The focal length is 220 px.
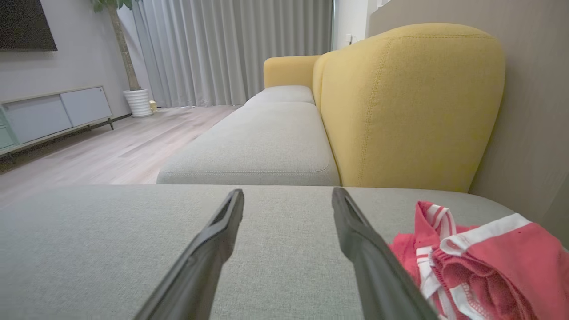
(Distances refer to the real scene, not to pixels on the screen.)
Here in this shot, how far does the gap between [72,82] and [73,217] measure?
3034 millimetres

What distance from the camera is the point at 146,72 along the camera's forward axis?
3.625 metres

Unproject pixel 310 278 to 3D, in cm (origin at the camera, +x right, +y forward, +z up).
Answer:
(3.0, 25.1, -11.6)

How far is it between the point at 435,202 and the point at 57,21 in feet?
11.986

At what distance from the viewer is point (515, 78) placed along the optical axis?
431 millimetres

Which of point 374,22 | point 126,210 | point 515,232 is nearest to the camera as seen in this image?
point 515,232

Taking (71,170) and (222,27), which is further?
(222,27)

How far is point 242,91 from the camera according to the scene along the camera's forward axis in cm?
367.8

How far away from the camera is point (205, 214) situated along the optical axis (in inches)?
14.62

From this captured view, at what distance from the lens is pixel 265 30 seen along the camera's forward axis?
3.264 m

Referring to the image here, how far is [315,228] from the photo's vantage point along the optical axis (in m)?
0.327

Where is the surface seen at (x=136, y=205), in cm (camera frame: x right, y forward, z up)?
(-28.3, 41.4, -5.2)

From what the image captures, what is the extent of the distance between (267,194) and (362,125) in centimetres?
28.2

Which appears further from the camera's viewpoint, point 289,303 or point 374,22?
point 374,22

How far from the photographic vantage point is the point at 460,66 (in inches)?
16.53

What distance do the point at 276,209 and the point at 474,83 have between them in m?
0.470

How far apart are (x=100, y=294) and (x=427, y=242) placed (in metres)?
0.376

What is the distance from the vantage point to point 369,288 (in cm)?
6.6

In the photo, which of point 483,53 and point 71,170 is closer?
point 483,53

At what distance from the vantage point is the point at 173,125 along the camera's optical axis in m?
2.658

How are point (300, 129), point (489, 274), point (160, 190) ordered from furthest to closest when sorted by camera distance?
point (300, 129)
point (160, 190)
point (489, 274)

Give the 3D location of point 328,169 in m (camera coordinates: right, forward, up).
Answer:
(0.129, 0.645, 0.026)

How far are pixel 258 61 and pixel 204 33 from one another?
915 mm
